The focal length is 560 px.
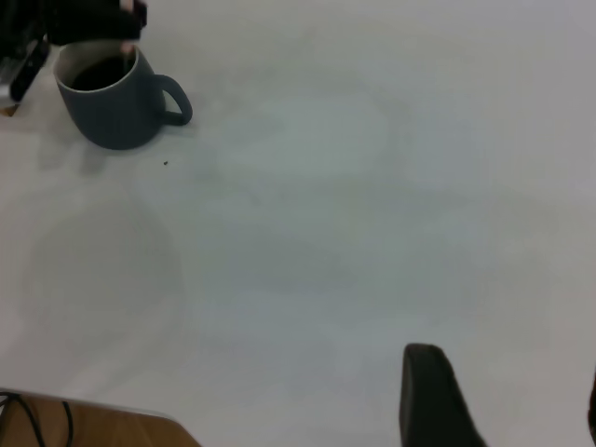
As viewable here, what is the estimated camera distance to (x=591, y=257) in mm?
523

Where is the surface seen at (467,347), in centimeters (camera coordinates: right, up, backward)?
(14.9, -10.2, -48.7)

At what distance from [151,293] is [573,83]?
501 millimetres

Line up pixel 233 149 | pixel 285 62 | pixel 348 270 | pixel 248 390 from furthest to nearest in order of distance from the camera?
pixel 285 62, pixel 233 149, pixel 348 270, pixel 248 390

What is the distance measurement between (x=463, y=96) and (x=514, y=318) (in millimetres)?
258

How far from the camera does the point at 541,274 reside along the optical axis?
51.8cm

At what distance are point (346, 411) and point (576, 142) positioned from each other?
14.40 inches

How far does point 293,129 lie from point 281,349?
244mm

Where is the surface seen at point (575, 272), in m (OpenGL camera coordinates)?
(0.256, -0.040, -0.517)

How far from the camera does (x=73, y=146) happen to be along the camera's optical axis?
61.4 centimetres

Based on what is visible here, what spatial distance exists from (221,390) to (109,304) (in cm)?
13.4

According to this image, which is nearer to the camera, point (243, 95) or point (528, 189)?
point (528, 189)

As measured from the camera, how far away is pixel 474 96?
625 millimetres

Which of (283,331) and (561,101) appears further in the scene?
(561,101)

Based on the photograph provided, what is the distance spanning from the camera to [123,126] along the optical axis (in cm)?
56.8

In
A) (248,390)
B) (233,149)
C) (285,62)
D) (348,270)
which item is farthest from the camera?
(285,62)

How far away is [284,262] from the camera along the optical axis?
53.5 cm

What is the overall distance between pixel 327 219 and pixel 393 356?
14.7 cm

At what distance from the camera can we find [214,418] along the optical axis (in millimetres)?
468

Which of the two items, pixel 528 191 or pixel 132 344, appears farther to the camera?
pixel 528 191

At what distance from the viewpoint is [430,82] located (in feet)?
2.09

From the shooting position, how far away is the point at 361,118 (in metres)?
0.62

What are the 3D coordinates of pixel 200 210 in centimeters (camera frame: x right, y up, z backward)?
(-9.2, 1.7, -56.7)
